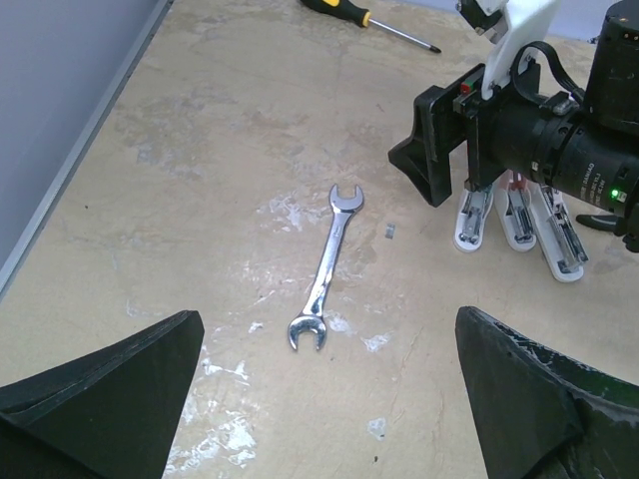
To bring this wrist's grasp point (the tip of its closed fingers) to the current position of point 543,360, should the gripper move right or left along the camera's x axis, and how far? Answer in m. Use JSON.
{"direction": "right", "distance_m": 0.045}

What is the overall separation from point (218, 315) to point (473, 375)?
292 mm

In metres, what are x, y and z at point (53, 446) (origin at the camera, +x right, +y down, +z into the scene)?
(-0.045, 0.035, 0.076)

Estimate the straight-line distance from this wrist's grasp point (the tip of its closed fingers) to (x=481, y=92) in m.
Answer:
0.213

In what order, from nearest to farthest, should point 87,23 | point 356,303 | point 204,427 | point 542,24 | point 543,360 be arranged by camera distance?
point 543,360
point 542,24
point 204,427
point 356,303
point 87,23

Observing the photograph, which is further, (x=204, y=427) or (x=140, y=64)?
(x=140, y=64)

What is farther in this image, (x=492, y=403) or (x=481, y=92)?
(x=481, y=92)

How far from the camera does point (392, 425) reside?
34.6 cm

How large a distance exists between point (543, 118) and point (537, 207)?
16.1cm

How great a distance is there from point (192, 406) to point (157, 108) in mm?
313

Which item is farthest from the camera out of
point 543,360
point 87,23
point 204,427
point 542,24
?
point 87,23

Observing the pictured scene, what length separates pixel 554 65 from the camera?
27.1 centimetres

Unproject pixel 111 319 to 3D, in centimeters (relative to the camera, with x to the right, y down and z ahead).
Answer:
(-17.8, 6.9, 38.0)

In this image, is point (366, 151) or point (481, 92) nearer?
point (481, 92)

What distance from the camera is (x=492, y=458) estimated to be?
0.108 meters

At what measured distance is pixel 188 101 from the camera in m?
0.484

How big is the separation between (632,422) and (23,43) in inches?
20.47

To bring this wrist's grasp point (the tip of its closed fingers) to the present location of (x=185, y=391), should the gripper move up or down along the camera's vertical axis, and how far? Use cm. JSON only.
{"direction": "down", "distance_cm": 2.0}

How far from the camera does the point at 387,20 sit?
1.803ft

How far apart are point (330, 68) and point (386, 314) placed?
0.303m

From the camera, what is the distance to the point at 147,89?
0.490 metres

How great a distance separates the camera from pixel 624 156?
0.237 metres

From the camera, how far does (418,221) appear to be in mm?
426

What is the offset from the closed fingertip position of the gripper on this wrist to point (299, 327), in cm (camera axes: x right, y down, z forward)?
(-2.1, 5.1, 22.8)

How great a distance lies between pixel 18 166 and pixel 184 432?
30.4 cm

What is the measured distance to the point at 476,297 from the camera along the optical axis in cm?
39.2

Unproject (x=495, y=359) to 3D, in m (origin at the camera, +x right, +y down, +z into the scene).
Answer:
(0.045, 0.030, 0.105)
